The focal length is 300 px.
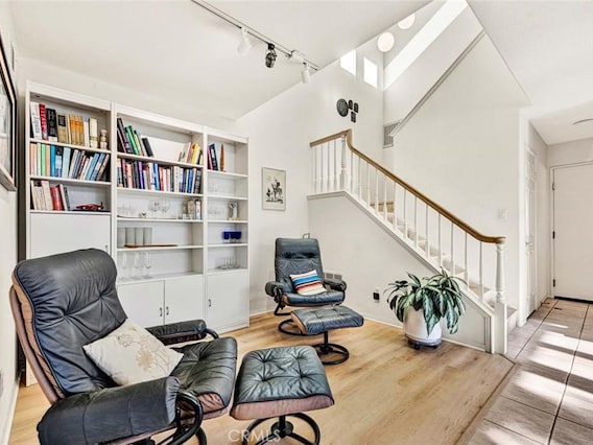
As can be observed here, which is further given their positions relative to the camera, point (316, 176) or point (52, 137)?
point (316, 176)

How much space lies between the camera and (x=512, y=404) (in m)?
1.94

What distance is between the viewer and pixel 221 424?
1.83 metres

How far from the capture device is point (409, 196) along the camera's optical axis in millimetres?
4483

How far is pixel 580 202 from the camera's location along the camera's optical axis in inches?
173

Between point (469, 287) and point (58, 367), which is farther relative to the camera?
point (469, 287)

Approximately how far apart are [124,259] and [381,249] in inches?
110

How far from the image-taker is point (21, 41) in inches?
90.2

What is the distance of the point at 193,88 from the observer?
3.01m

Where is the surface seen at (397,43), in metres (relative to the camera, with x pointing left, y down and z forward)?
(-2.04, -3.61, 6.05)

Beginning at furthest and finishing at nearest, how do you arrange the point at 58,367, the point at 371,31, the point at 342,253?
1. the point at 342,253
2. the point at 371,31
3. the point at 58,367

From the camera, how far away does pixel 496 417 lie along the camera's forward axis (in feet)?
5.94

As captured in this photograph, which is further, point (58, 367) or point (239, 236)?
point (239, 236)

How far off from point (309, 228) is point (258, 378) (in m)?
3.22

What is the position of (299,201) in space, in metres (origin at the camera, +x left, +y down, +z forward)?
(-0.05, -0.32, 4.60)

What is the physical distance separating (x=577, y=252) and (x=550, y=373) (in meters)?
3.18

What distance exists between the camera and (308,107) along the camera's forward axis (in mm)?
4801

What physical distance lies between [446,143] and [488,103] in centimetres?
65

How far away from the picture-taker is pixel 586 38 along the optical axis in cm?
218

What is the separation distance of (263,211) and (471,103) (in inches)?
120

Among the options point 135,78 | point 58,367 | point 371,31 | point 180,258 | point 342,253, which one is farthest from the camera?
point 342,253

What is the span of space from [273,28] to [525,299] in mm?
3999

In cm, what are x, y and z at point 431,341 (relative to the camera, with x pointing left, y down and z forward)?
(-128, 112, 282)
